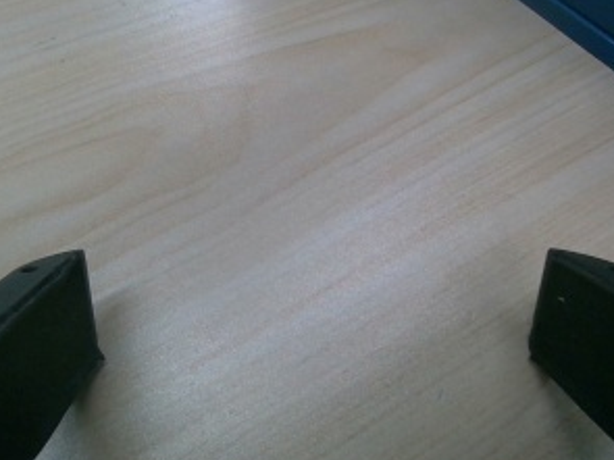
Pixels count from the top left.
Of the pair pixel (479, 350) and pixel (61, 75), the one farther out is pixel (61, 75).
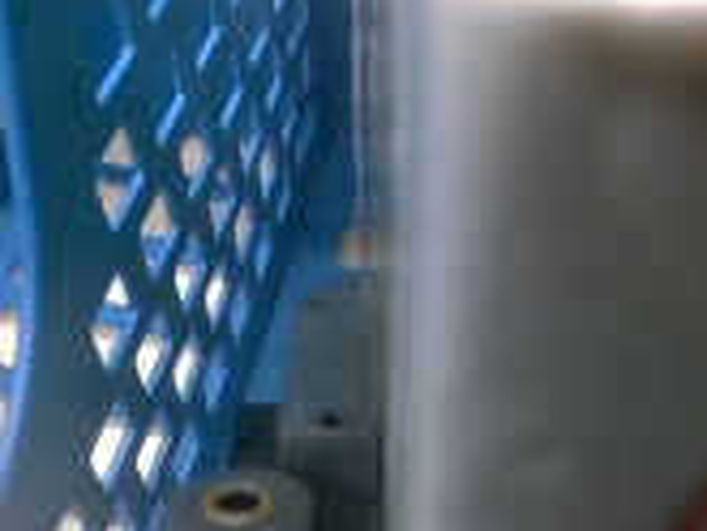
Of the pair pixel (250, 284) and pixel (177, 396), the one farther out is pixel (250, 284).
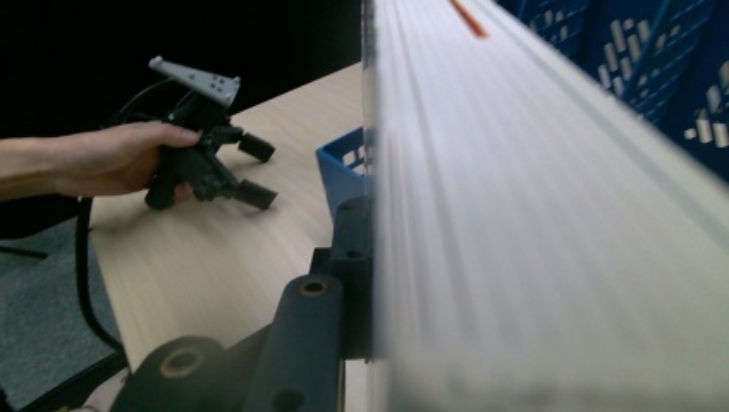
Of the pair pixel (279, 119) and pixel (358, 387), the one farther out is pixel (279, 119).
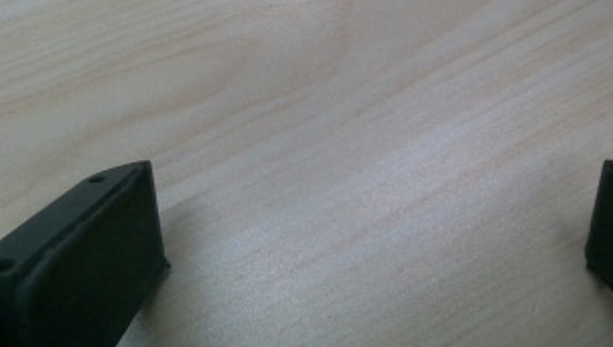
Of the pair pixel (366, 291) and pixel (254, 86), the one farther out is pixel (254, 86).
